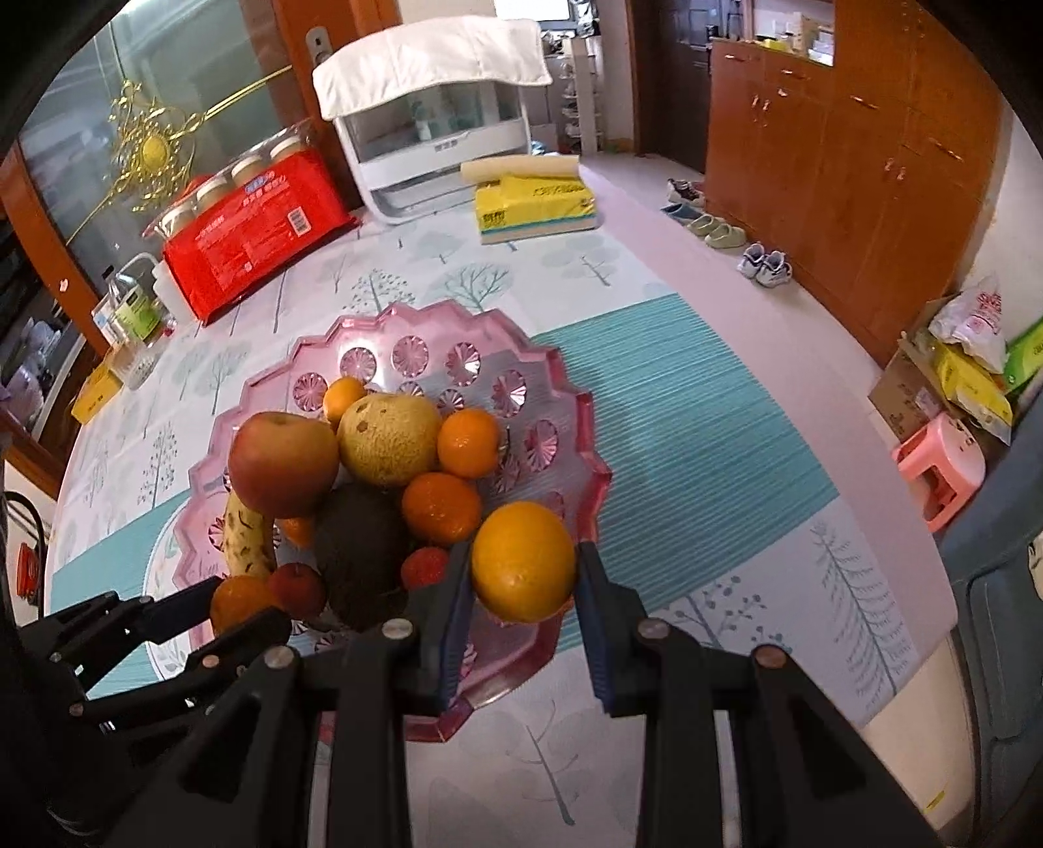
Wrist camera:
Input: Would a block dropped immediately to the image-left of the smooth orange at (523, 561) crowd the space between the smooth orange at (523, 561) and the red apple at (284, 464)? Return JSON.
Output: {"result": "yes"}
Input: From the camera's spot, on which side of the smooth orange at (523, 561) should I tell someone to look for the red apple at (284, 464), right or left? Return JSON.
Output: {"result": "left"}
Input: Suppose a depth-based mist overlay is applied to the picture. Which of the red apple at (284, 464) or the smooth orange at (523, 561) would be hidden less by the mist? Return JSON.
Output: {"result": "the smooth orange"}
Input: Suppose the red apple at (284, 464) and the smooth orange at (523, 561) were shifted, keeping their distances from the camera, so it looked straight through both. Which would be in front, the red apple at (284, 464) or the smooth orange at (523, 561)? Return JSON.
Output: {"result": "the smooth orange"}
